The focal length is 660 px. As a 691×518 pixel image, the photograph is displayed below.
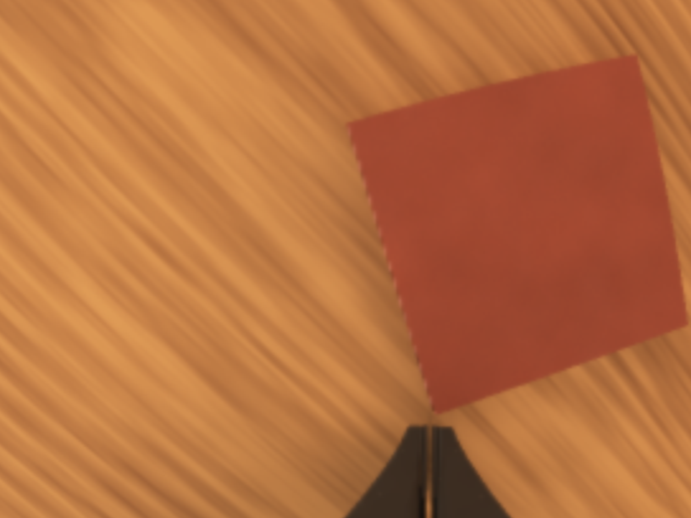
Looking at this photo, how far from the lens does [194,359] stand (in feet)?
0.498

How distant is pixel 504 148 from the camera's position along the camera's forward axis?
0.144m

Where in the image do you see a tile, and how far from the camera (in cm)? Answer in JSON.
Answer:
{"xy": [524, 227], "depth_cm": 14.7}

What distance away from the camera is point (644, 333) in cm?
15.4

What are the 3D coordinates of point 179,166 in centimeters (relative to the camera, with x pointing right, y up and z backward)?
(-3.7, 2.1, -14.5)

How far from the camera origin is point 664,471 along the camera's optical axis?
0.168 metres

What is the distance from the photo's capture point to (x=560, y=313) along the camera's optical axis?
151mm

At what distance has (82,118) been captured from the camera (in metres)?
0.141

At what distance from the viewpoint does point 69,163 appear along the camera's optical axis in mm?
143

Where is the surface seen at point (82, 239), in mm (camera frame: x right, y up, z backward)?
(-61, 6, -146)

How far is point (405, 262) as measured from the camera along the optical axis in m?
0.147
